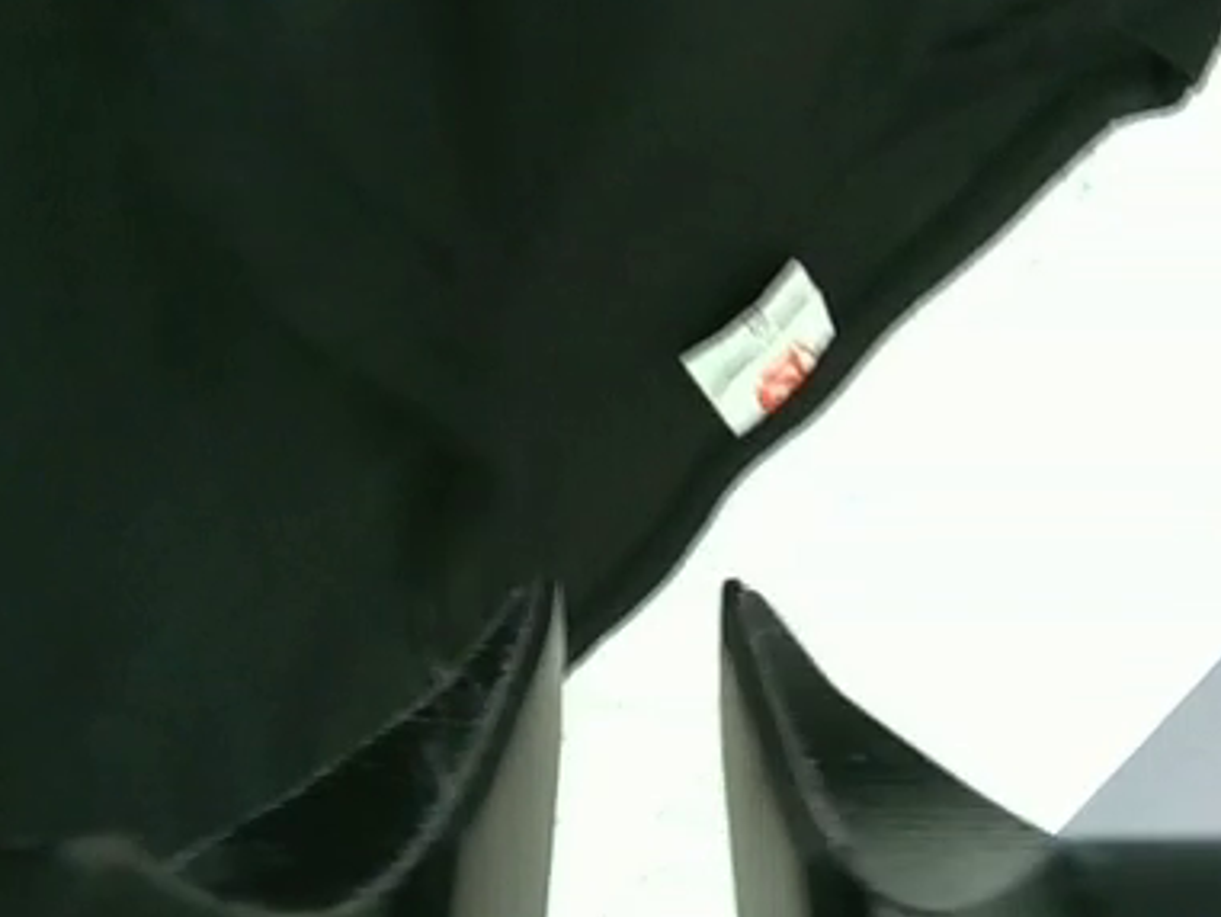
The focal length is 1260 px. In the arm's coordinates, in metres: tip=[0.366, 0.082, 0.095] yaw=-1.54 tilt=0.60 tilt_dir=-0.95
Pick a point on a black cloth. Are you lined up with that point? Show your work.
Black cloth: at (222, 117)
Spot straight below the gripper: (398, 347)
Error right in the image ≈ -0.022 m
Error up in the image ≈ 0.043 m
Image right, in the arm's axes = (cos(yaw), sin(yaw)) = (cos(-1.54), sin(-1.54)) = (0.031, -1.000)
Image up, in the arm's axes = (-sin(yaw), cos(yaw)) = (1.000, 0.031)
Move = error right · image right + error up · image up = -0.022 · (0.031, -1.000) + 0.043 · (1.000, 0.031) = (0.042, 0.023) m
Target = tip + move = (0.366, 0.082) + (0.042, 0.023) = (0.408, 0.105) m
Length of the move = √(0.042² + 0.023²) = 0.048 m
Lined up (within 0.02 m)? 0.048 ≥ 0.02, so no
